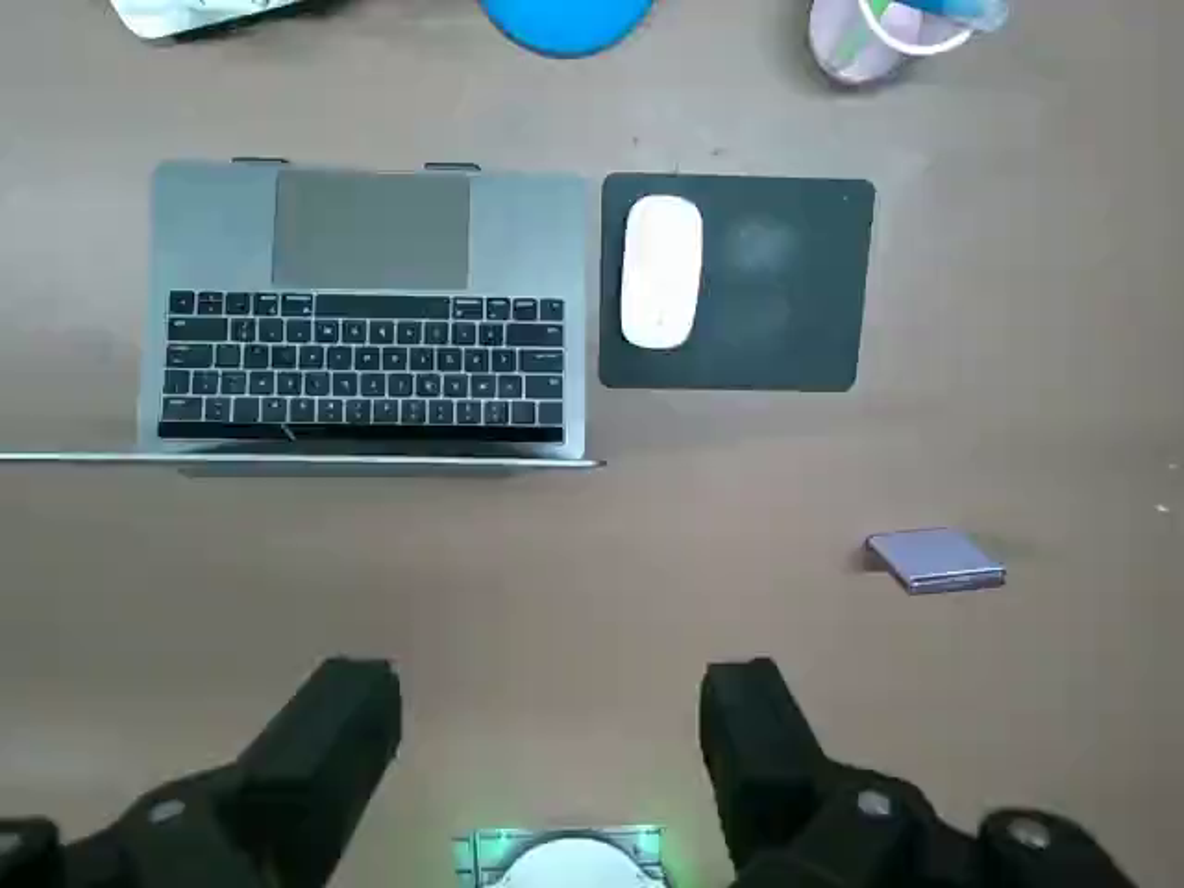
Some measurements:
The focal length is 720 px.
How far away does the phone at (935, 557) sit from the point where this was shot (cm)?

Estimated at 56.2 cm.

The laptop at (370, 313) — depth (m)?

Its depth is about 0.498 m.

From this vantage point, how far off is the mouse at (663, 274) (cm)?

Approximately 53.0 cm.

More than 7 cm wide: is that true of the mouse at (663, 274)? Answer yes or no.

No.

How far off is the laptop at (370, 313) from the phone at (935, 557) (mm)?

465 mm or so.

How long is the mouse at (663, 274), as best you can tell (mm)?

It's 113 mm long.

